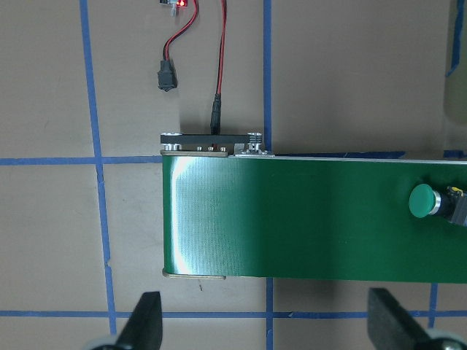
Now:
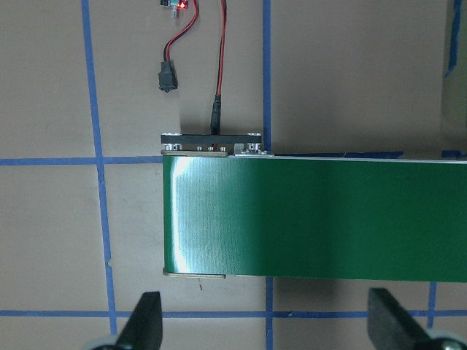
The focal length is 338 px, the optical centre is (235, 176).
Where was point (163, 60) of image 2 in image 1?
[162, 59]
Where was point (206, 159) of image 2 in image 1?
[206, 159]
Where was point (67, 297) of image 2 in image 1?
[66, 298]
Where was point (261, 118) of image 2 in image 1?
[262, 118]
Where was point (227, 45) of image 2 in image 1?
[227, 44]
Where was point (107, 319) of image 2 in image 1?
[107, 319]
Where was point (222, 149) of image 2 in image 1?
[223, 149]
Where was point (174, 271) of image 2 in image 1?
[174, 272]
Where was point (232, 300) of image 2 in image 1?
[232, 300]
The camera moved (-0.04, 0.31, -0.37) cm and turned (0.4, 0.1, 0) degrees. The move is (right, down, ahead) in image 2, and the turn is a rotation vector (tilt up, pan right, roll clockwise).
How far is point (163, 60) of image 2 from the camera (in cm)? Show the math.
Same point in image 1: (162, 59)
Lens distortion: small
Without the rotation = (162, 59) rotated by (-0.4, -0.1, 0) degrees = (162, 62)
Shift in y = 62 - 60 = 2 px, too small to triangulate
Estimated depth ≈ 45.8 cm
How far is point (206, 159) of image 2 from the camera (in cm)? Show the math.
Same point in image 1: (206, 159)
Lens distortion: small
Without the rotation = (206, 159) rotated by (-0.4, -0.1, 0) degrees = (205, 161)
Shift in y = 161 - 159 = 2 px, too small to triangulate
Estimated depth ≈ 40.5 cm
